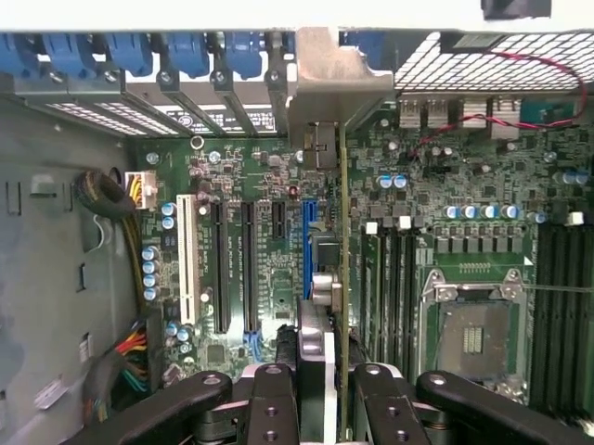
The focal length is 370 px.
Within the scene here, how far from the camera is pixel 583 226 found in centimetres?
24.4

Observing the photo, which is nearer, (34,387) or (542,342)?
(34,387)

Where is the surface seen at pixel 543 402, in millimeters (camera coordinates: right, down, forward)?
(179, 127, 261)

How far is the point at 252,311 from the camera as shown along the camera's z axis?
25.3 centimetres

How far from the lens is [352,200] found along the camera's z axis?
24.9cm

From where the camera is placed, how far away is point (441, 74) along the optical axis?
0.596 ft

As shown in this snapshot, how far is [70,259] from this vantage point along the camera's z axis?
0.602 feet

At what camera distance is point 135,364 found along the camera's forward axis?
226 mm

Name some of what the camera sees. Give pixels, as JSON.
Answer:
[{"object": "gpu", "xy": [342, 279]}]

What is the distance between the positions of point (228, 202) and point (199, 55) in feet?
0.432

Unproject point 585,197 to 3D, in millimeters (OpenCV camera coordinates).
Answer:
(200, -20, 250)

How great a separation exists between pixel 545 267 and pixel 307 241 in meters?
0.167

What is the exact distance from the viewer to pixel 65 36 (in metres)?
0.120

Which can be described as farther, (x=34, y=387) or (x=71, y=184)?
(x=71, y=184)

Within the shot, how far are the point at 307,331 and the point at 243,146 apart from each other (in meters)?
0.157

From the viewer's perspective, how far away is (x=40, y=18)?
0.305ft

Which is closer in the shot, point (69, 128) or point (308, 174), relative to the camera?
point (69, 128)

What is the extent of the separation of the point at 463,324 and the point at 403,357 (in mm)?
48
